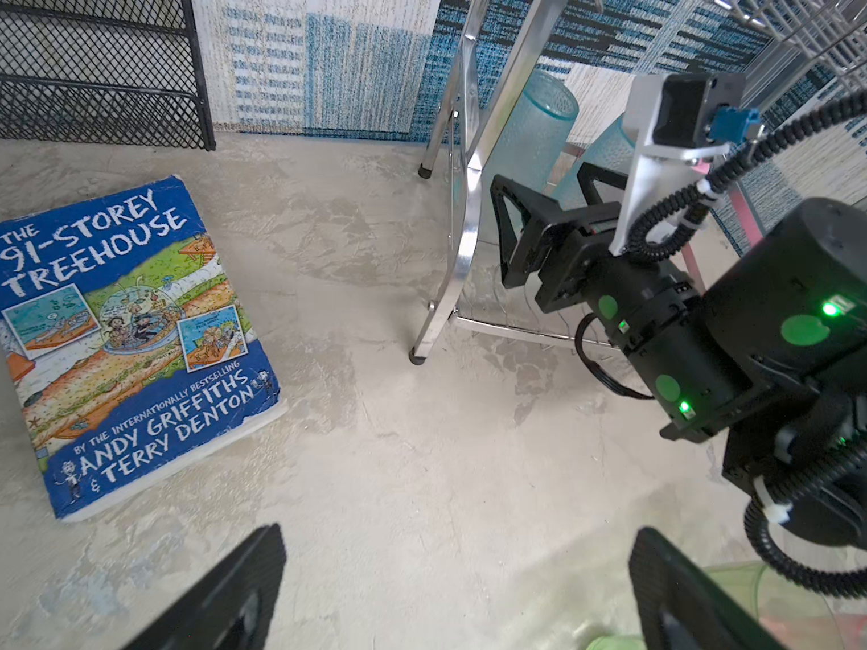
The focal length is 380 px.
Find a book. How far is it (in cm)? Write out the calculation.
Position in the image: (142, 371)
Edges: (88, 200), (173, 473)
Size in the image = √((173 − 88)² + (473 − 200)²) = 286 px
Real size ≈ 20.0 cm
Distance = focal length × real size ÷ size in the image = 380 × 20.0 ÷ 286 = 26.6 cm
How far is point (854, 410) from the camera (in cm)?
18.3
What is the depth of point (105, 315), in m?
0.258
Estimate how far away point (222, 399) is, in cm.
25.6
